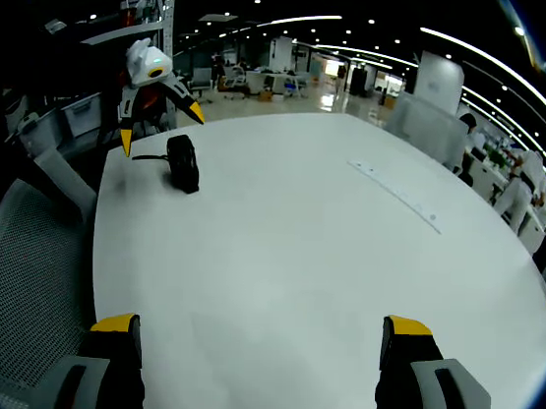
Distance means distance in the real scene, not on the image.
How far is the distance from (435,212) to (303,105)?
4118 millimetres

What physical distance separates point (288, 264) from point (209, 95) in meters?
4.743

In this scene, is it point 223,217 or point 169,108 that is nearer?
point 223,217

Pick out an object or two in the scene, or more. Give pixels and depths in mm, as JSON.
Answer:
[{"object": "tape measure", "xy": [181, 161], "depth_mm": 342}]

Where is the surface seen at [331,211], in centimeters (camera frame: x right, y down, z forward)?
(9.8, 1.2, 34.4)

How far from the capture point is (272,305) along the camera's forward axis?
0.689 ft

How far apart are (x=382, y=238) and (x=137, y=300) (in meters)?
0.364

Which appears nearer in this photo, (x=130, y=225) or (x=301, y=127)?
(x=130, y=225)

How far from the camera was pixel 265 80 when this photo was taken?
4.029 metres

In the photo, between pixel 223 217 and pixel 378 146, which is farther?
pixel 378 146

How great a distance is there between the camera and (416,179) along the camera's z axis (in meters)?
0.503

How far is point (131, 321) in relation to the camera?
81 mm

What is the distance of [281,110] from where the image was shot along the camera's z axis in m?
3.476

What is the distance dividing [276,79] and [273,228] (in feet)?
15.210

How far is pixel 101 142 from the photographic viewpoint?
0.780 m

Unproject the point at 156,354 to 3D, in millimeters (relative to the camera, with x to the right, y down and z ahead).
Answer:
(-115, 149, 144)

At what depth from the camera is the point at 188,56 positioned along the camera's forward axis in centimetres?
394.5

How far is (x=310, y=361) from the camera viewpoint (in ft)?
0.534
